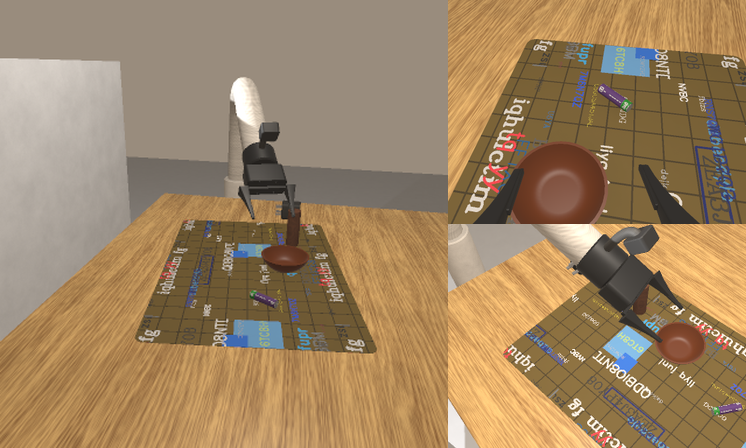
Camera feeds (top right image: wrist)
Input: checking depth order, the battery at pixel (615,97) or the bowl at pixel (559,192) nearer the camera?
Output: Should be the bowl.
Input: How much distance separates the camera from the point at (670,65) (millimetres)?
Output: The point at (670,65) sits about 361 millimetres away.
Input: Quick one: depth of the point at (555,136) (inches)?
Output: 11.0 inches, roughly.
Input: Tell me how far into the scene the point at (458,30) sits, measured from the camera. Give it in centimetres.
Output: 40.5 centimetres or so.
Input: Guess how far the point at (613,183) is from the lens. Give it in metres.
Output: Maybe 0.246 metres.
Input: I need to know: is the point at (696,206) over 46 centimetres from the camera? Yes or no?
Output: no
